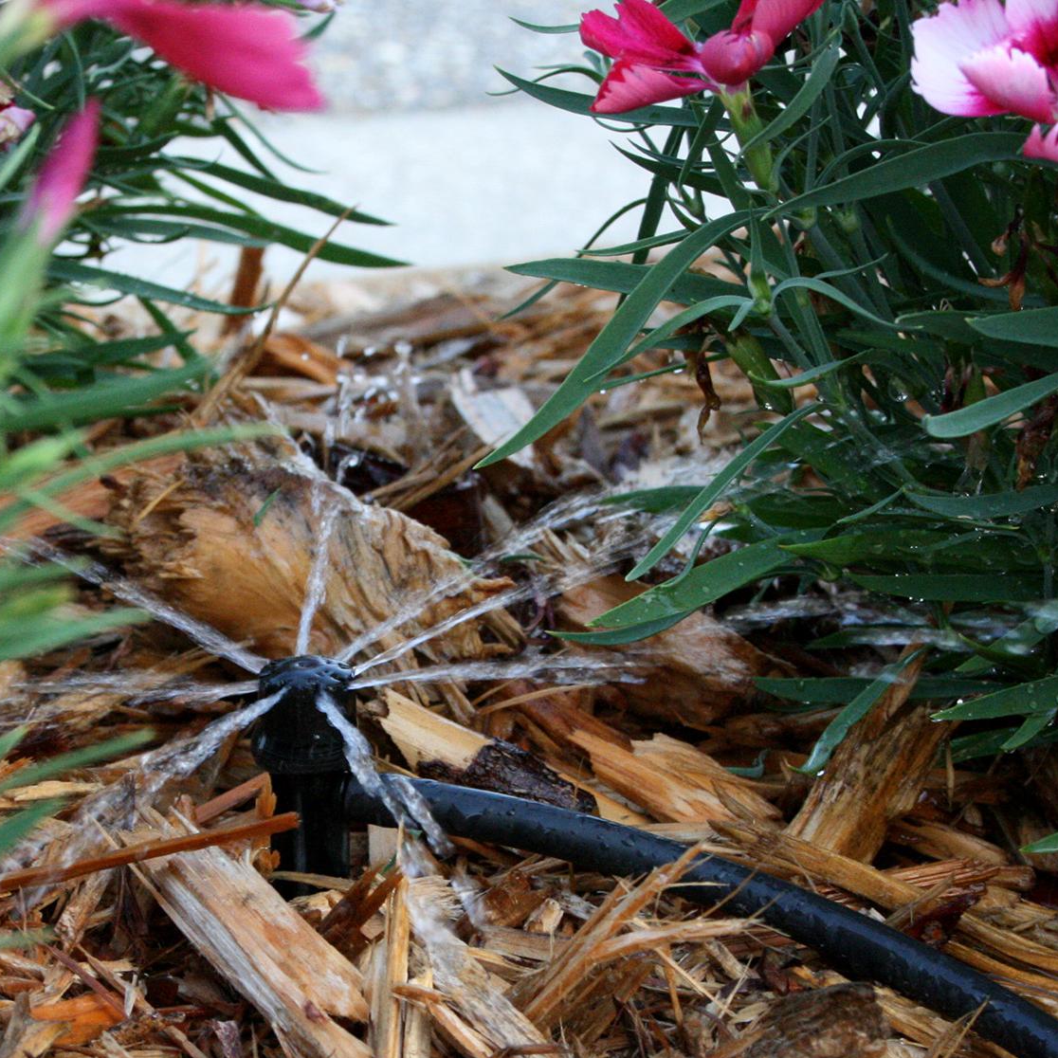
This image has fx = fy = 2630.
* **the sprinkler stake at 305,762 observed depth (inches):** 19
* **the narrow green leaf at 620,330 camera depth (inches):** 19
